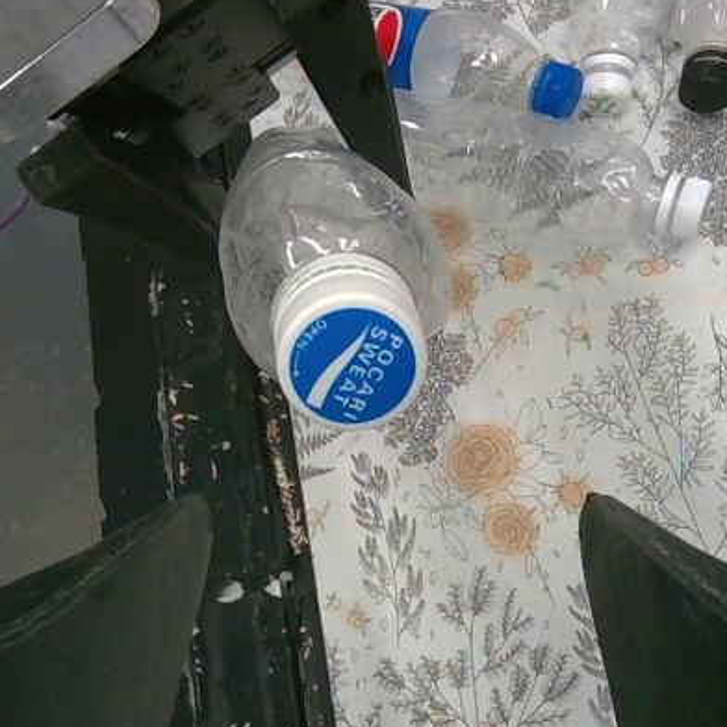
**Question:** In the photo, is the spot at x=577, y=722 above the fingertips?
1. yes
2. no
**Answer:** 2

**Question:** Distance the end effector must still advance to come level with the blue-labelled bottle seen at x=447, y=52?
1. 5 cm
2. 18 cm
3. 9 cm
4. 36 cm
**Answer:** 4

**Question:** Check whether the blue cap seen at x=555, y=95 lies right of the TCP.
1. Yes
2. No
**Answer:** 1

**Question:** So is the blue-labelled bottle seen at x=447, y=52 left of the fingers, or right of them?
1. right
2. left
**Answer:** 1

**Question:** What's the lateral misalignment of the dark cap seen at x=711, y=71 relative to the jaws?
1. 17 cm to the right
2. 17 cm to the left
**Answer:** 1

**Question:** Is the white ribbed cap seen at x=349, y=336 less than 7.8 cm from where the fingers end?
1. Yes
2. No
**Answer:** 1

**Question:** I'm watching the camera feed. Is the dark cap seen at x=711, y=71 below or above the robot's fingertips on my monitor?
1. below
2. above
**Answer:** 2

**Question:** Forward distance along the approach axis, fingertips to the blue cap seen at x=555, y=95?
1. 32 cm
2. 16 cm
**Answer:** 1

